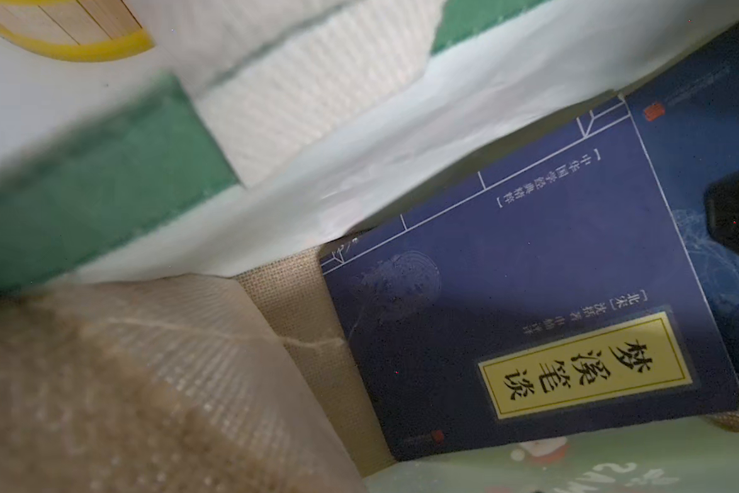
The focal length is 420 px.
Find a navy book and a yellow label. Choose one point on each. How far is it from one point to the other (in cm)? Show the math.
Navy book: at (527, 322), depth: about 20.7 cm
Yellow label: at (615, 361), depth: about 19.4 cm
Gap across the image: about 3.9 cm
Depth gap = 20.7 - 19.4 = 1.3 cm
Distance = sqrt(gap across the image^2 + depth gap^2) = sqrt(3.9^2 + 1.3^2) = 4.1 cm
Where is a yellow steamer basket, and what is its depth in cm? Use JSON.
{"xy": [57, 9], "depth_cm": 21.7}
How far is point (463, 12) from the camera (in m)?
0.070
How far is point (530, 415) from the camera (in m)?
0.218
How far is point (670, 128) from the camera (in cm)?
16.5
